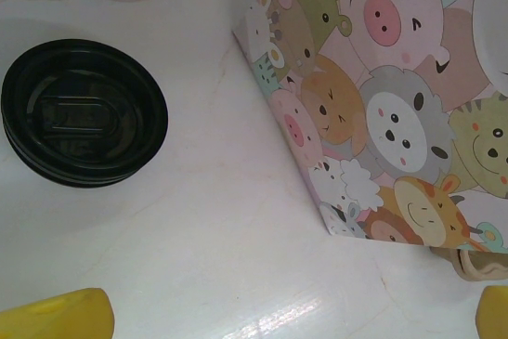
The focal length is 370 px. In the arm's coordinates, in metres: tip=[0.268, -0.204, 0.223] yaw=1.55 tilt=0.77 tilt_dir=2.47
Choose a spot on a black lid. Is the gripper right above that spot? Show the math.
Black lid: pixel (83, 110)
Where the gripper would land: (154, 252)
Error right in the image ≈ -0.053 m
Error up in the image ≈ 0.093 m
Image right, in the arm's axes = (cos(yaw), sin(yaw)) = (cos(1.55), sin(1.55)) = (0.021, 1.000)
Image up, in the arm's axes = (-sin(yaw), cos(yaw)) = (-1.000, 0.021)
Move = error right · image right + error up · image up = -0.053 · (0.021, 1.000) + 0.093 · (-1.000, 0.021) = (-0.094, -0.051) m
Goal = tip + move = (0.268, -0.204) + (-0.094, -0.051) = (0.174, -0.255) m
Distance to move = √((-0.094)² + (-0.051)²) = 0.107 m
Lined up (within 0.02 m)? 0.107 ≥ 0.02, so no
